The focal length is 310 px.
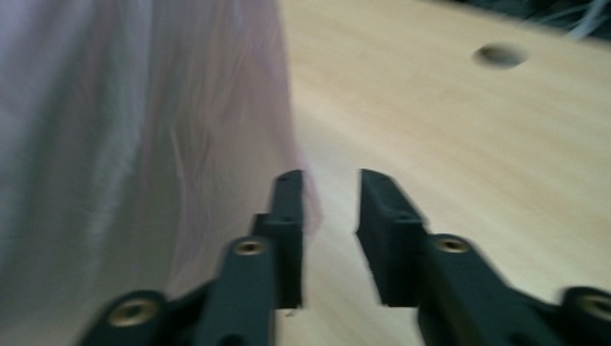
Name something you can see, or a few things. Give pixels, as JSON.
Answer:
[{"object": "bag", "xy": [146, 144]}]

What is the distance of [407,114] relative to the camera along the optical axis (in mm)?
303

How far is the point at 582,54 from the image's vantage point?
13.44 inches

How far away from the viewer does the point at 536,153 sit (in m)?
0.257

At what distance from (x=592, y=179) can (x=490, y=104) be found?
0.104 metres

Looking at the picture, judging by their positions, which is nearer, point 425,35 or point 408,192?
point 408,192

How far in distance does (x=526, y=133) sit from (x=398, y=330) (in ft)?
0.688

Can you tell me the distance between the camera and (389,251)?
0.076m

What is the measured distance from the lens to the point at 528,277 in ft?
0.637

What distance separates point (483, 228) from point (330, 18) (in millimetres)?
363

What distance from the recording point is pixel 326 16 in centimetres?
45.6

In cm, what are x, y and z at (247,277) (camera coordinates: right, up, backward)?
(-1.1, -2.0, -5.9)

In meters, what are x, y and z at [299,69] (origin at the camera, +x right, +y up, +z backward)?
(-0.007, 0.122, -0.370)

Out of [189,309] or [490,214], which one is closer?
[189,309]

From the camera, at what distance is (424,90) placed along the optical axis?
325 mm

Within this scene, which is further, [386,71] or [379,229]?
[386,71]

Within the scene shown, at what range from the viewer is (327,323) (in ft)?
0.617

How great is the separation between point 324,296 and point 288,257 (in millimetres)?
139
